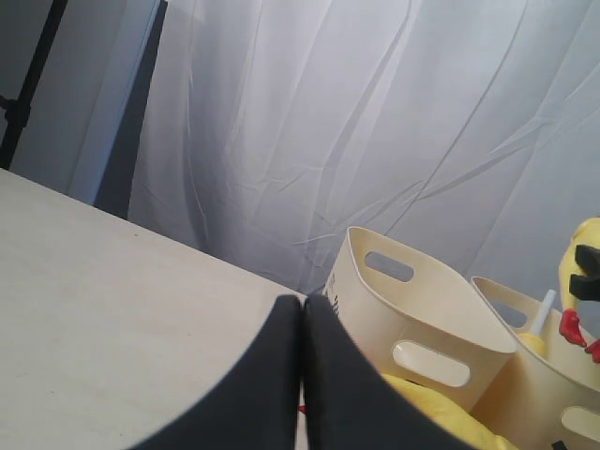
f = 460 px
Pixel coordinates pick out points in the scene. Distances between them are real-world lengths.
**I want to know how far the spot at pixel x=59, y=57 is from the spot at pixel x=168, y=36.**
277 millimeters.

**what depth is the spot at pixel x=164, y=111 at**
915 millimeters.

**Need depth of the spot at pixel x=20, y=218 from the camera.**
580 millimeters.

